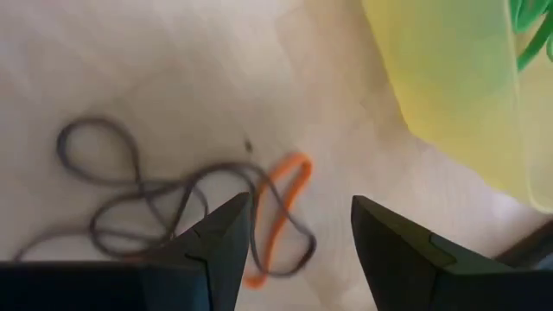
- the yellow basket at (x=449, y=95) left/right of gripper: right
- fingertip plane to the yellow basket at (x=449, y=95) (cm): 1
